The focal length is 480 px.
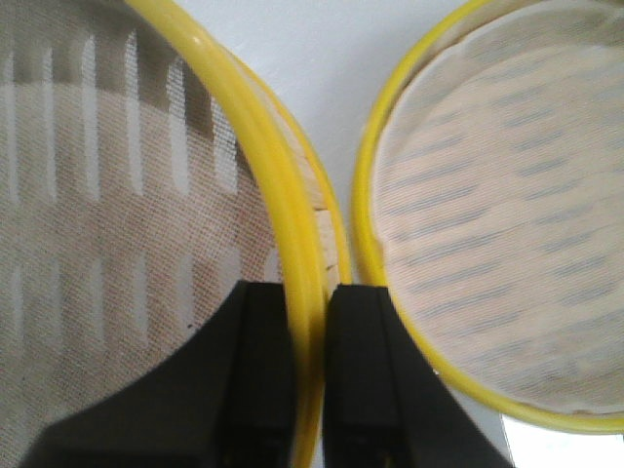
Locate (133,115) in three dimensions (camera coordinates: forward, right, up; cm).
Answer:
(15.7, -5.9, 3.2)

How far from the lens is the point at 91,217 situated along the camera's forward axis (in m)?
0.163

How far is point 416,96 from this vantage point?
0.257 metres

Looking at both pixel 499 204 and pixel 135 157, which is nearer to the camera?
pixel 135 157

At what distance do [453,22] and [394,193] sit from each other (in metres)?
0.089

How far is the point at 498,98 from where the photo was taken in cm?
26.6

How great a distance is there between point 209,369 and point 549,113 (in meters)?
0.249

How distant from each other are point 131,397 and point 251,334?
0.026 m

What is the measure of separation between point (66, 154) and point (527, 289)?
0.217 metres

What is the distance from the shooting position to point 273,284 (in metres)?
0.112

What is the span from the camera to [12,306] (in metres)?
0.168

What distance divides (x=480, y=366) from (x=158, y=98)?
0.190m

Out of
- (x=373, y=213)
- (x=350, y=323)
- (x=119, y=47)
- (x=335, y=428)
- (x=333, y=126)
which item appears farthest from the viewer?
(x=333, y=126)

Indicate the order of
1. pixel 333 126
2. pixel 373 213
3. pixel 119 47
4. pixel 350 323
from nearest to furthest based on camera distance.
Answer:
pixel 350 323, pixel 119 47, pixel 373 213, pixel 333 126

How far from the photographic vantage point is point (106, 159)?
16.1 cm

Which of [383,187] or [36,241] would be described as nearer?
[36,241]

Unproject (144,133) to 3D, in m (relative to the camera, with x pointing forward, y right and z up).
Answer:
(0.157, -0.055, 0.026)

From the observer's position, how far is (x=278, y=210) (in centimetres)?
10.1

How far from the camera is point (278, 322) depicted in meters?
0.096

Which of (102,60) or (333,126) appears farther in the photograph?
(333,126)

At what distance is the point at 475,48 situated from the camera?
262mm

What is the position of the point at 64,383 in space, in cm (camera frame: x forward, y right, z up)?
(16.3, -8.4, -5.8)

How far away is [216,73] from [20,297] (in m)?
0.119
